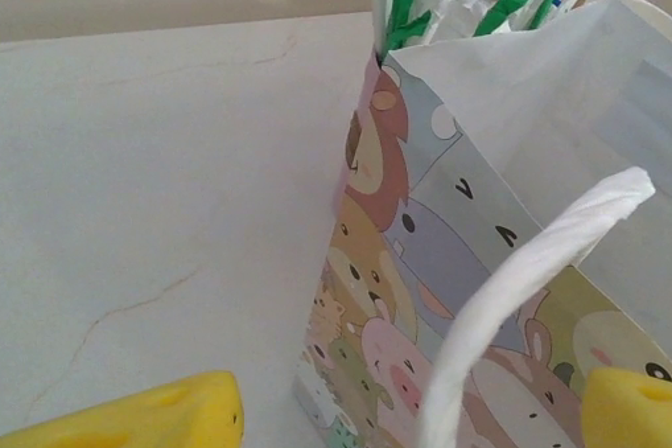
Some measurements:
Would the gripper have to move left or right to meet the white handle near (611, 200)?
Right
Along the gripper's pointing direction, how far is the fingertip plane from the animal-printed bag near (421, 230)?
2.5 in
